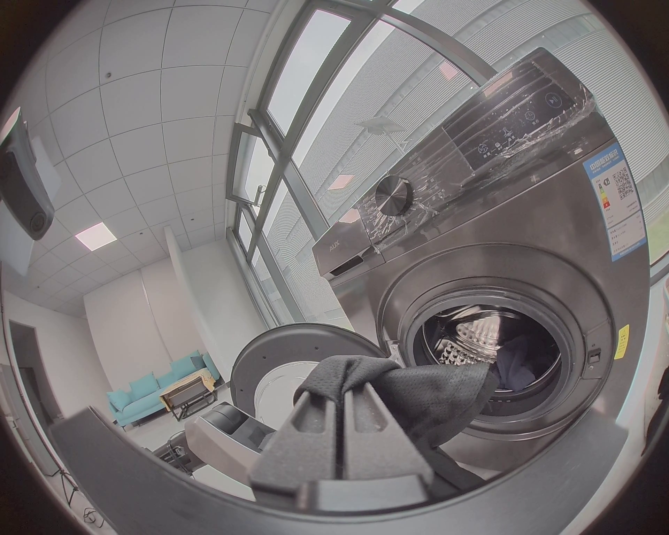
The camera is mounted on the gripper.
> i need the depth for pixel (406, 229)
0.25 meters
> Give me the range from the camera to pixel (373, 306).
0.38 meters
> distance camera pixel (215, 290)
3.32 meters
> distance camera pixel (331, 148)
1.27 meters
